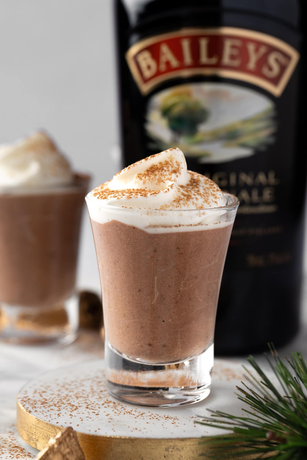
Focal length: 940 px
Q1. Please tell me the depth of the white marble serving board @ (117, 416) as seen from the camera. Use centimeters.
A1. about 30.8 cm

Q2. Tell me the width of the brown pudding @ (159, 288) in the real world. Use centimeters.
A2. about 4.3 cm

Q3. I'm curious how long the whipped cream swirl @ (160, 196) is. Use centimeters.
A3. about 4.7 cm

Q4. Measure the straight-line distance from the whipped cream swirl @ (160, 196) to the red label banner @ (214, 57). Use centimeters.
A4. about 10.8 cm

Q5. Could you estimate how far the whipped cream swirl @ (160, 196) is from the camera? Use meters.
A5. about 0.301 m

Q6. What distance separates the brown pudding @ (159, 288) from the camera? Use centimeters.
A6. about 30.7 cm

